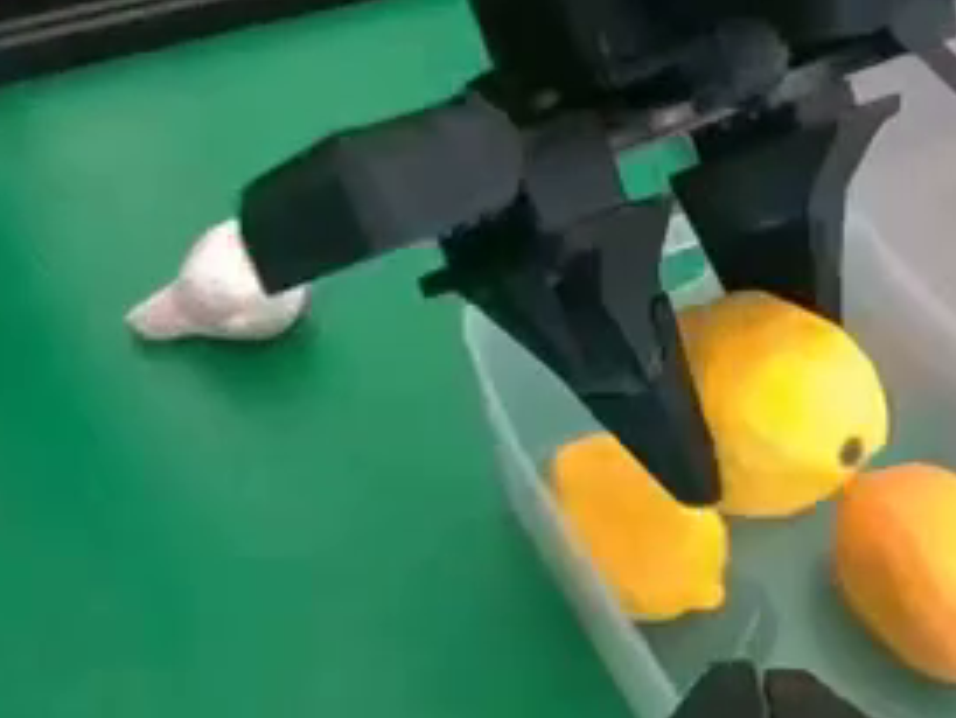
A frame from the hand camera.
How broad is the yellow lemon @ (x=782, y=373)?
roughly 4.5 cm
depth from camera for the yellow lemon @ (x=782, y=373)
roughly 26.7 cm
